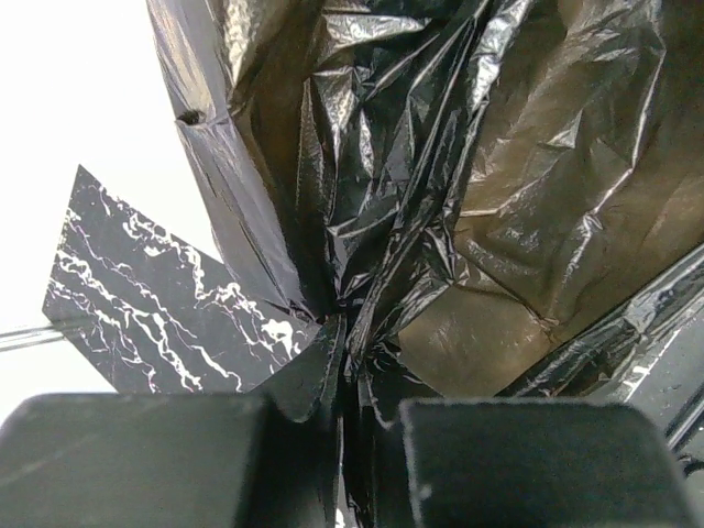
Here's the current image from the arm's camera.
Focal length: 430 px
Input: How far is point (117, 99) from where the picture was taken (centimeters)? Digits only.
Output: 56.2
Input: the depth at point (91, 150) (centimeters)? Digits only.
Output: 59.5
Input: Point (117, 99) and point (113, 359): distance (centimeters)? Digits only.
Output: 35.5
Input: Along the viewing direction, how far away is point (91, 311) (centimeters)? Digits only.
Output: 61.7
